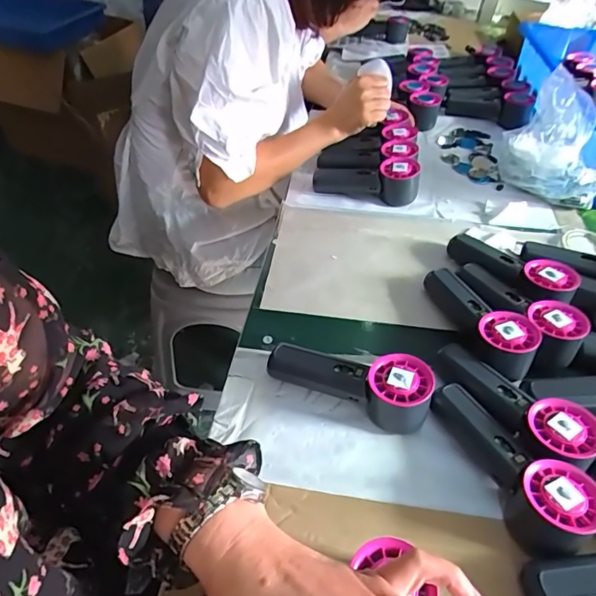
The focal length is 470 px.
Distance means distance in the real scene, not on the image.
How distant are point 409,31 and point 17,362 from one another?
144.9cm

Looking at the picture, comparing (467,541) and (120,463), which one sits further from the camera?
(467,541)

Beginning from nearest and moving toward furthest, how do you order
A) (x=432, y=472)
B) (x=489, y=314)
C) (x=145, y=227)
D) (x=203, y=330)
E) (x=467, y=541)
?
1. (x=467, y=541)
2. (x=432, y=472)
3. (x=489, y=314)
4. (x=145, y=227)
5. (x=203, y=330)

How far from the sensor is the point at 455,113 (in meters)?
0.948

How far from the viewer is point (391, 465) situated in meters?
0.415

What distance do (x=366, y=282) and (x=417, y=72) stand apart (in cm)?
61.6

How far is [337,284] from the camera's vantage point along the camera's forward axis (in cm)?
57.3

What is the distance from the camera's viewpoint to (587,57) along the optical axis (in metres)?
1.073

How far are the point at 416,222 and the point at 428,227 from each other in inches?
0.68

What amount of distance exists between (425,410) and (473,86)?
78.9 cm

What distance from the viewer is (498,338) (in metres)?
0.457

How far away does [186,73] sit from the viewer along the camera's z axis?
603mm

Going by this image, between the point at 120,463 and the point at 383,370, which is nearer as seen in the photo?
the point at 120,463

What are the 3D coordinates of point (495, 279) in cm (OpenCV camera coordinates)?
(23.2, -2.1, 54.6)

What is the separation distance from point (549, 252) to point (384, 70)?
0.361 metres

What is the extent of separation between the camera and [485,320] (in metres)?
0.476

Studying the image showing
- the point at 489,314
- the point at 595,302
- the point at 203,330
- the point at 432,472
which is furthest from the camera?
the point at 203,330

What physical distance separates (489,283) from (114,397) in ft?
1.398

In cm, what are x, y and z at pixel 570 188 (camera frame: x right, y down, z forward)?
(39.3, -15.8, 67.2)

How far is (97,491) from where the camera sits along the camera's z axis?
30.1cm

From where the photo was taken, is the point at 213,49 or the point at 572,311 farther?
the point at 213,49

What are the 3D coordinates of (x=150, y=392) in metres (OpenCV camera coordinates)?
(-0.102, 0.066, 0.322)

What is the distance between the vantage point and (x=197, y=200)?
79.2cm
